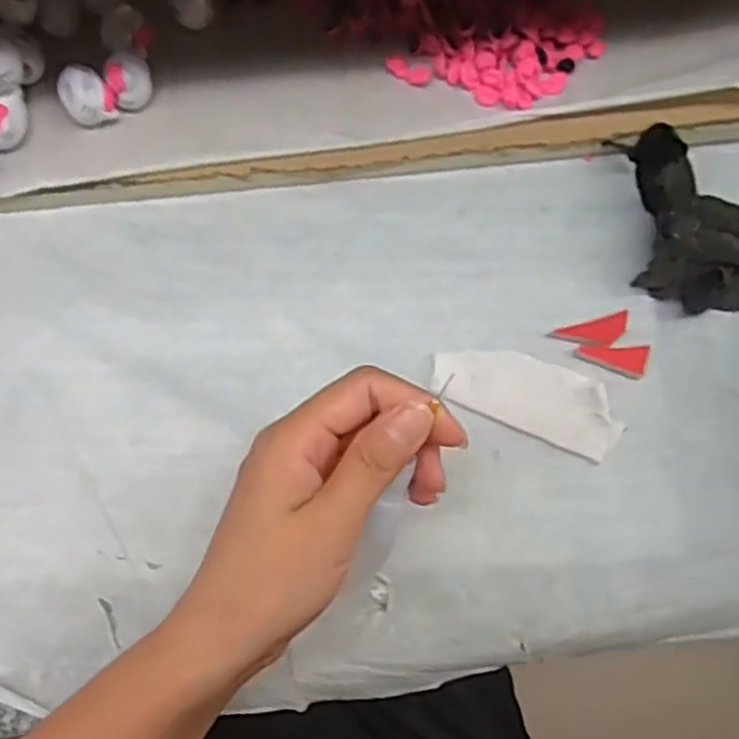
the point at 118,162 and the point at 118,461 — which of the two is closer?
the point at 118,461

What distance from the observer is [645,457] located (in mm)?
361

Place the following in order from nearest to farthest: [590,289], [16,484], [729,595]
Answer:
[16,484]
[729,595]
[590,289]

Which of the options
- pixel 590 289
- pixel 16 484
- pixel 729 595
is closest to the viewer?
pixel 16 484

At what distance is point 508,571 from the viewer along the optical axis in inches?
13.08

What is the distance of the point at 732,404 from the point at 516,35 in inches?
8.16

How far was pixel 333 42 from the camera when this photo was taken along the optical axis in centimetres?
39.9

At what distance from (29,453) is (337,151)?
0.20m

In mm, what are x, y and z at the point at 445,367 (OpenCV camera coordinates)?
(34, 2, 355)

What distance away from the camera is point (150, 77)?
368mm

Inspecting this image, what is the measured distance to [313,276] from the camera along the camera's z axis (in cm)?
36.4

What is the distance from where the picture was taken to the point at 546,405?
361mm

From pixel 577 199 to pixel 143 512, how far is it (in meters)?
0.26

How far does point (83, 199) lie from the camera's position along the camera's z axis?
1.179ft

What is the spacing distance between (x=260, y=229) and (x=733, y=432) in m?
0.25

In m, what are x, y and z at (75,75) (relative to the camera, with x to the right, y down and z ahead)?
(-0.133, -0.128, 0.353)

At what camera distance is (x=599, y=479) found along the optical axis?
354 mm

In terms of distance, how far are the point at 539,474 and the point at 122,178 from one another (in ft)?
0.79

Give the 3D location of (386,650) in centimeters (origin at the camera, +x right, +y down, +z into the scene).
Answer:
(0.7, 12.6, 31.4)

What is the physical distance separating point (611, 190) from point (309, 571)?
27.3 centimetres

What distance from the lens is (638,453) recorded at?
362 mm

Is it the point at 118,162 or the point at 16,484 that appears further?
the point at 118,162

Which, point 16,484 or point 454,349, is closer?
point 16,484
